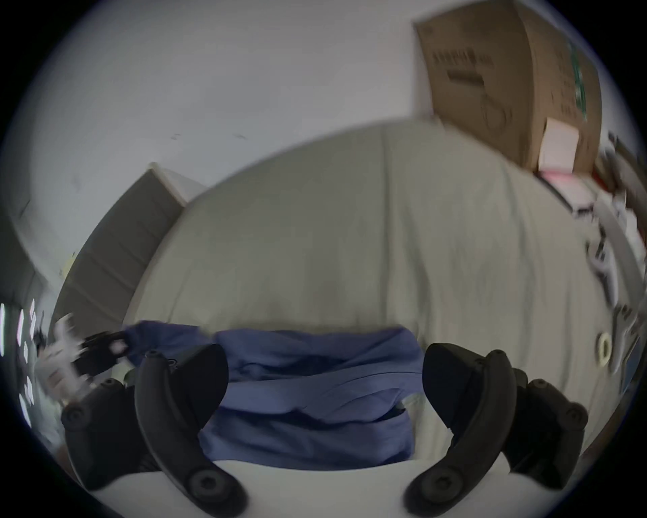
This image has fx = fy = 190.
Q1. Which of these two is further from the camera: the surface at (307, 208), the surface at (294, 132)?
(A) the surface at (307, 208)
(B) the surface at (294, 132)
A1. (B)

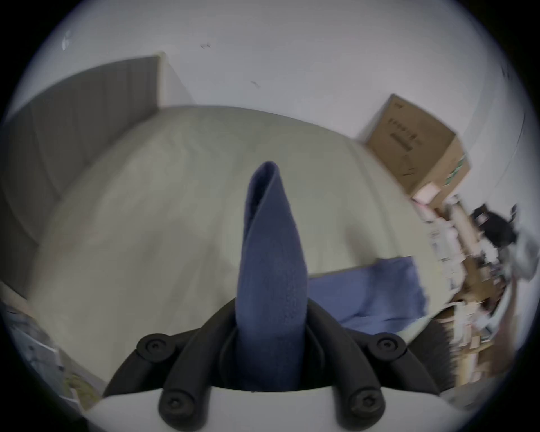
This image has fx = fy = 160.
Q2. Which of these two is further from the camera: the surface at (271, 338), the surface at (396, 184)?
(A) the surface at (271, 338)
(B) the surface at (396, 184)
A2. (B)

